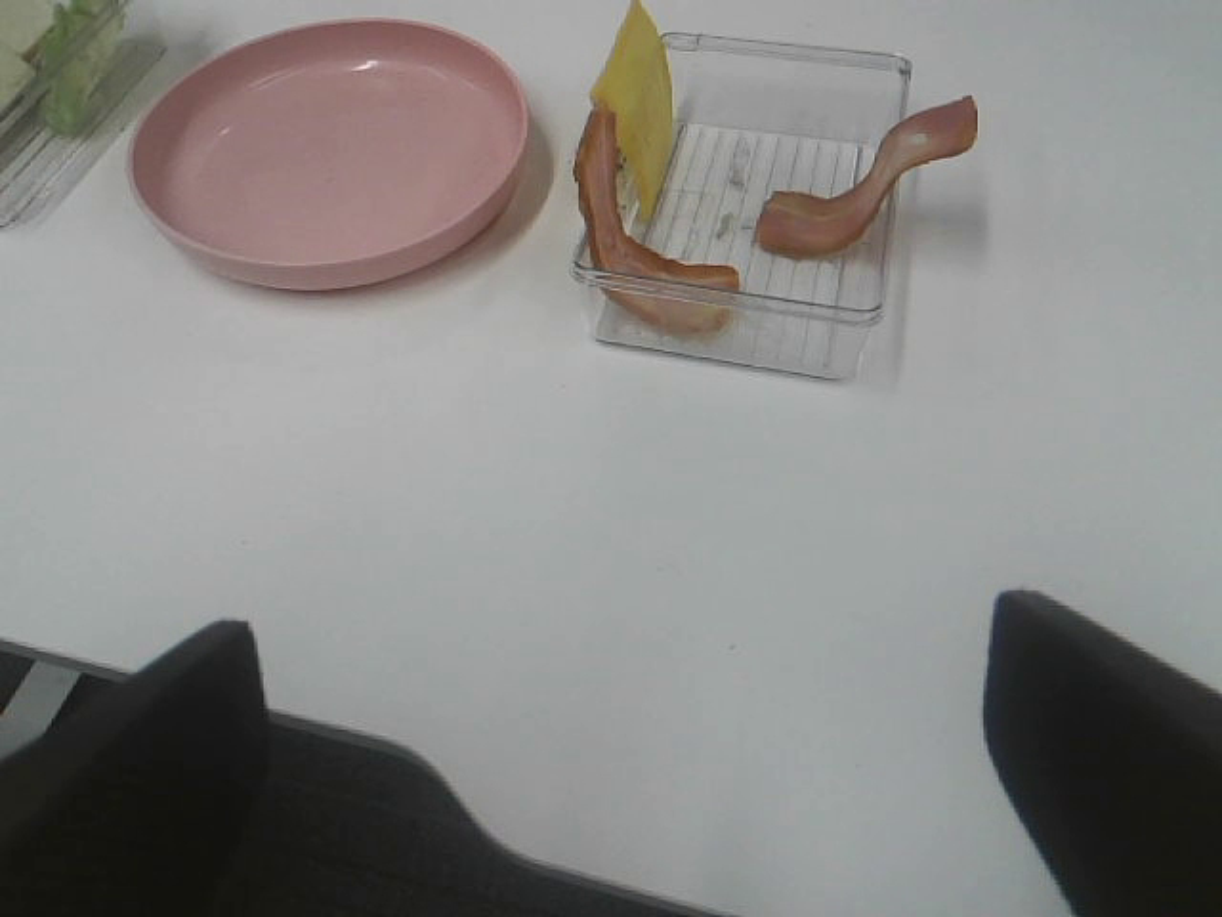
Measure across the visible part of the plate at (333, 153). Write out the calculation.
True size ≈ 19.4 cm
Edges: (134, 188), (527, 123)
Size in the image = √((527 − 134)² + (188 − 123)²) = 398 px
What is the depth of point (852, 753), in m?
0.32
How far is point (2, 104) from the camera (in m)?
0.54
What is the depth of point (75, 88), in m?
0.55
